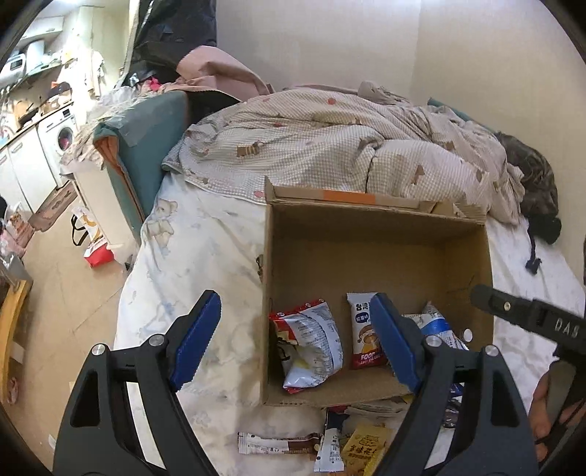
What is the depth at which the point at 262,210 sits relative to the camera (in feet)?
1.520

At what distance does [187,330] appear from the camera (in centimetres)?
7.5

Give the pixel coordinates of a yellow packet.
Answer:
(366, 447)

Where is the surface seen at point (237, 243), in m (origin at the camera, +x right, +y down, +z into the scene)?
(-0.101, 0.016, 0.389)

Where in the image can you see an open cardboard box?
[374,249]

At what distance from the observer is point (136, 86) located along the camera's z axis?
0.568 m

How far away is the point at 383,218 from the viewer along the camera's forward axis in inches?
8.83

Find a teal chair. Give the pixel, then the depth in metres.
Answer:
[147, 147], 0.396 metres

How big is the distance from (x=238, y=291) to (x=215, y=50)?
0.916m

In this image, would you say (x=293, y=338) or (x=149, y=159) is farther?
(x=149, y=159)

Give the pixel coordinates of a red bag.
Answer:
(97,253)

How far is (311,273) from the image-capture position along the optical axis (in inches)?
11.25

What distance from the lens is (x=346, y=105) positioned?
54.9cm

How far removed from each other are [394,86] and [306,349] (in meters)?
1.851

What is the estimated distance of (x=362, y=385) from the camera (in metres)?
0.191

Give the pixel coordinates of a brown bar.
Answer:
(278, 443)

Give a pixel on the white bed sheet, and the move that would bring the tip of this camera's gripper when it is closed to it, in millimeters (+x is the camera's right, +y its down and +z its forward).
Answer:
(205,249), offset (-154, -9, 241)

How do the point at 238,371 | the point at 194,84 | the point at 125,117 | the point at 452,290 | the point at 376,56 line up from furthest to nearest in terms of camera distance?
the point at 376,56 > the point at 194,84 > the point at 125,117 > the point at 452,290 > the point at 238,371

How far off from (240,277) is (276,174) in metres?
0.278

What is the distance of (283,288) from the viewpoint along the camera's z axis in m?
0.278

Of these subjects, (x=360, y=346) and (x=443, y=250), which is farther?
(x=443, y=250)

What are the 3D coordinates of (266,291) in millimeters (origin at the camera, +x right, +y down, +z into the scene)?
(-23, 47, 181)

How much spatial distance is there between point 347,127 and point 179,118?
1.700ft
